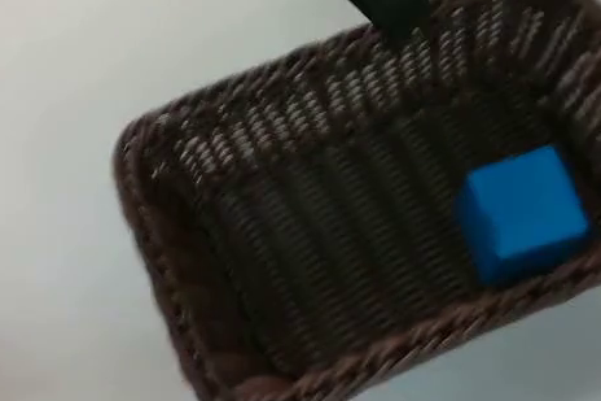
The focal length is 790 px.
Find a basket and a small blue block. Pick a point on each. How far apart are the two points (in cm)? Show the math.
Basket: pixel (288, 191), depth ≈ 48.9 cm
Small blue block: pixel (523, 221), depth ≈ 41.4 cm
Gap in the image plane ≈ 12.9 cm
Depth gap = 48.9 - 41.4 = 7.5 cm
Straight-line distance = √(gap in the image plane² + depth gap²) = √(12.9² + 7.5²) = 14.9 cm
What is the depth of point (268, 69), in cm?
45.4
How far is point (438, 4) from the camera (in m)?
0.464
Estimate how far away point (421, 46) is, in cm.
47.6
